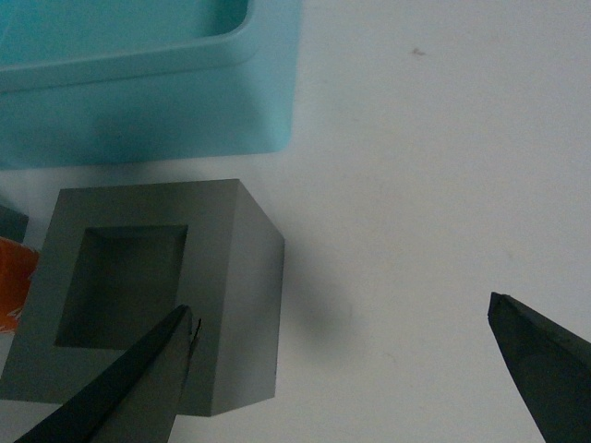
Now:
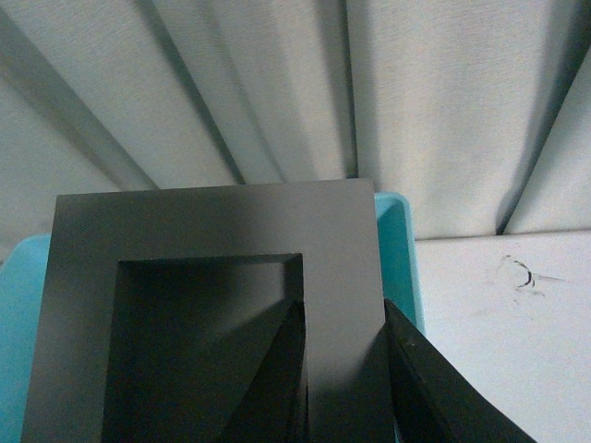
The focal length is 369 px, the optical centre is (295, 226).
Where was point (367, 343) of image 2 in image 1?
moved
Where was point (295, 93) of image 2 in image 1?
out of view
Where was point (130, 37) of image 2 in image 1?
out of view
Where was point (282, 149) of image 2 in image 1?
out of view
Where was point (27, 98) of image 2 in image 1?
out of view
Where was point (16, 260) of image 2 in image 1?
out of view
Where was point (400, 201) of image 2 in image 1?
out of view
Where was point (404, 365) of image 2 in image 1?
on the gripper
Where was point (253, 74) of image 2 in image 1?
out of view
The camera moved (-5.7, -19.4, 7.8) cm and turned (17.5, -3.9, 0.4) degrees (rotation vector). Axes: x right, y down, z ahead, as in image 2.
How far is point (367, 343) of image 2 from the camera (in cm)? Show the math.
In image 1: it moved, so can't triangulate
Estimated depth ≈ 8.4 cm
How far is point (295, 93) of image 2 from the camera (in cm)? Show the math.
In image 1: out of view, so can't triangulate
Estimated depth ≈ 19.7 cm
